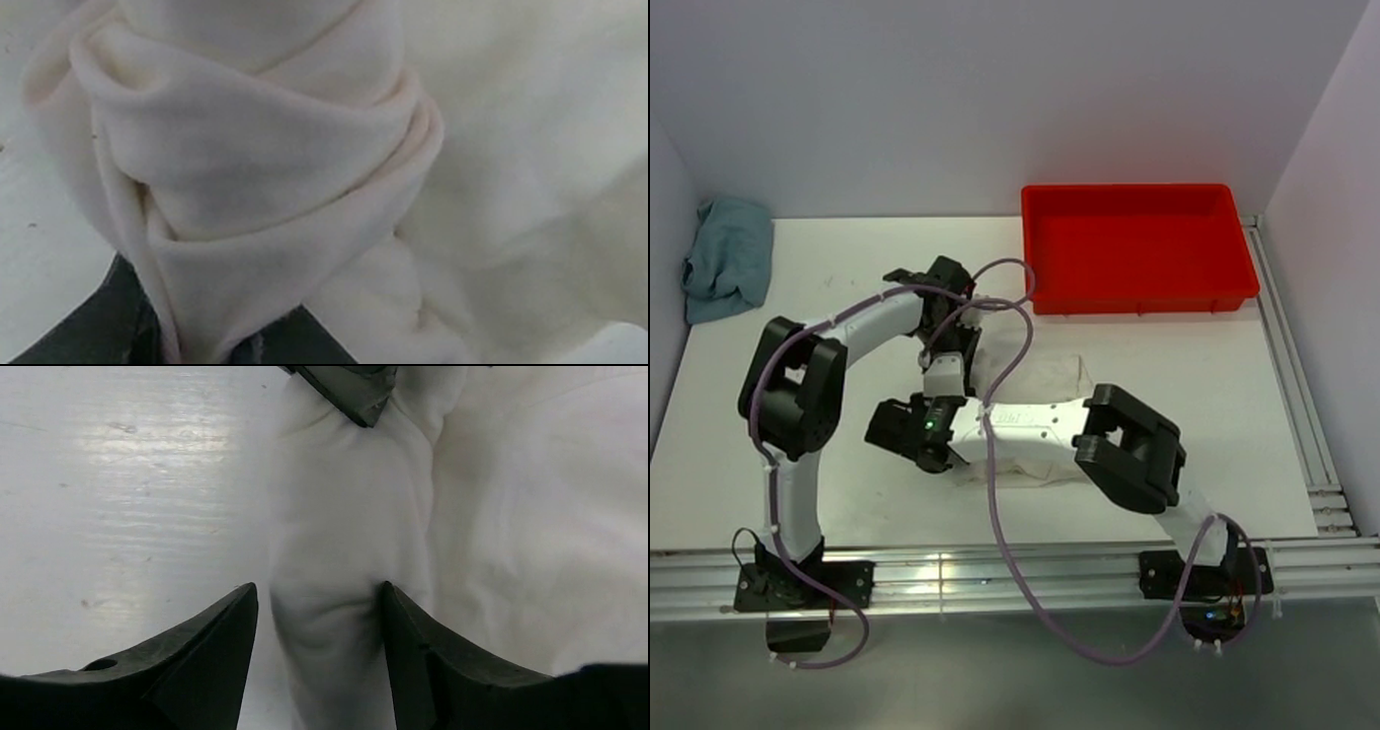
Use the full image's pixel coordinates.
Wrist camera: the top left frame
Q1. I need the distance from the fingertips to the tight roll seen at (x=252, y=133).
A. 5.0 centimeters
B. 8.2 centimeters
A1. A. 5.0 centimeters

